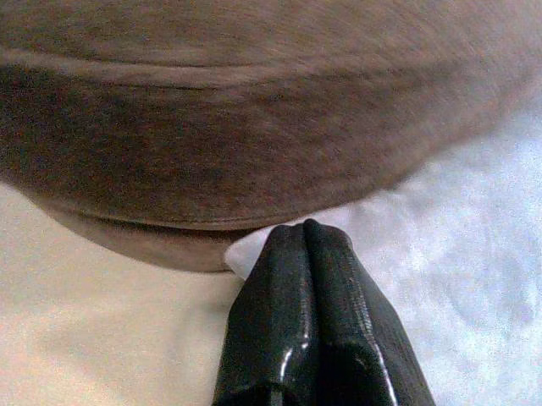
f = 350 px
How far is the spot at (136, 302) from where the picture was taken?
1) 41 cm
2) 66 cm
1
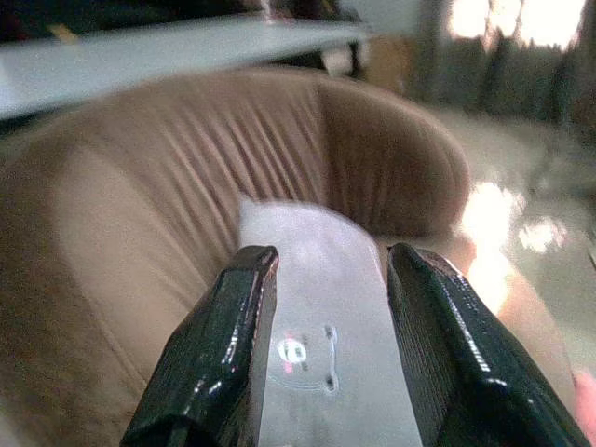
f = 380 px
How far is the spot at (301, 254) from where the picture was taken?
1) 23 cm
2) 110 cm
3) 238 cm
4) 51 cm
4
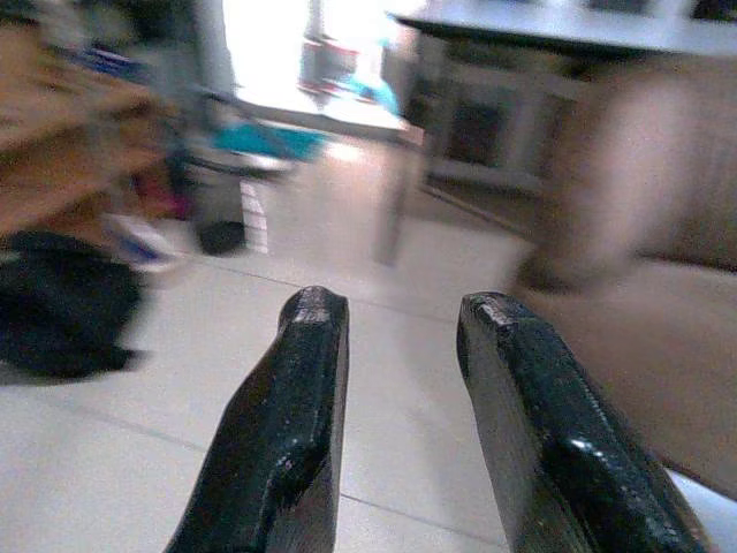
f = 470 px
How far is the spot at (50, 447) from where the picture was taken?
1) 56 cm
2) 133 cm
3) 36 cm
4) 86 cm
4
